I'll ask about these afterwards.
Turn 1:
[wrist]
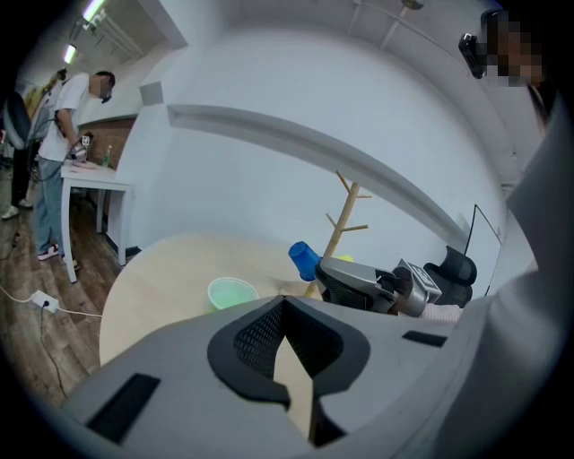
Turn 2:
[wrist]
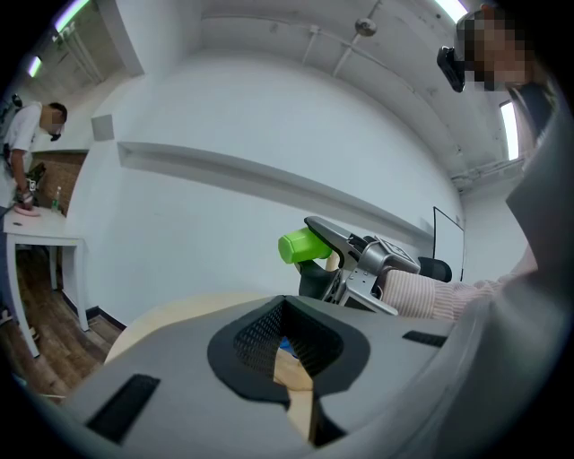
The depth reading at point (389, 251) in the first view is 0.93 m.
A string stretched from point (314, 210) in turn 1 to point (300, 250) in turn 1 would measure 0.68 m.
